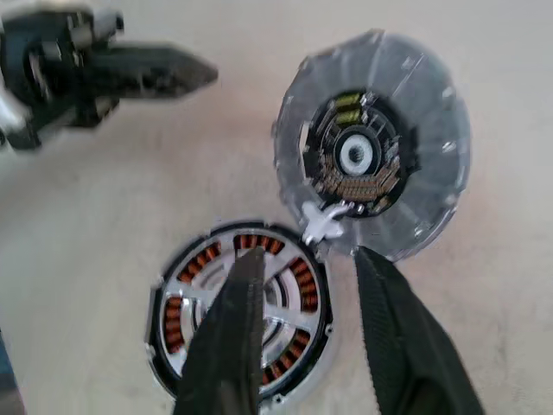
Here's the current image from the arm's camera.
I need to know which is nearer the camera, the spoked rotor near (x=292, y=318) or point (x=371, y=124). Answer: Point (x=371, y=124)
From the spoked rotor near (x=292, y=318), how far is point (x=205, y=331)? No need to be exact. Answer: 93 mm
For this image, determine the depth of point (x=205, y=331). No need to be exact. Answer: 68 mm
